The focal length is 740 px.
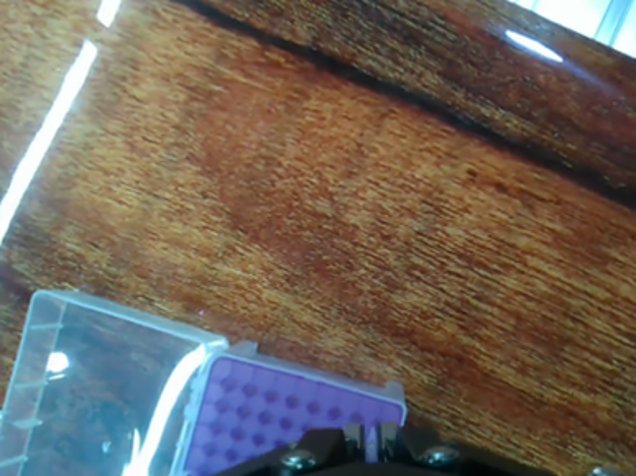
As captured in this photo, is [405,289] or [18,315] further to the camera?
[18,315]

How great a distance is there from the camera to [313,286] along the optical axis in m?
0.35

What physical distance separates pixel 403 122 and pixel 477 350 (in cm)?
11.1

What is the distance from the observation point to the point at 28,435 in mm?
358

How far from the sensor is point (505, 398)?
334 millimetres

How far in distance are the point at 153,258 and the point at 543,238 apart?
0.18 meters

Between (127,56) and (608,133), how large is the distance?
0.743 feet

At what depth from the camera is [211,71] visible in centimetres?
35.3

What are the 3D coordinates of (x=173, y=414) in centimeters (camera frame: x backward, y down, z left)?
(-35.1, 8.1, 6.6)

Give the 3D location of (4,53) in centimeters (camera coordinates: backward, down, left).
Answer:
(-36.5, -8.7, 14.7)

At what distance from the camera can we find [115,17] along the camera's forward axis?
0.36m

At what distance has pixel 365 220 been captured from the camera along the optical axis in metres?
0.34

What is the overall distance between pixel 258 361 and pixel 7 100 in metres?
0.18

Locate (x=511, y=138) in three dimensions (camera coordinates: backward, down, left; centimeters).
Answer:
(-33.5, -4.6, -8.9)

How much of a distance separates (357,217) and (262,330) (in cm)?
6.9

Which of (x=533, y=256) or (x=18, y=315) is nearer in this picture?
(x=533, y=256)

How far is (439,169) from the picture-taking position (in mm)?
339

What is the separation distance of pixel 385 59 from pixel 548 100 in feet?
0.25

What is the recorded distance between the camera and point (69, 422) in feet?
1.17

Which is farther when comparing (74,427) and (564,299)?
(74,427)

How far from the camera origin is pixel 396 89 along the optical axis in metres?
0.34
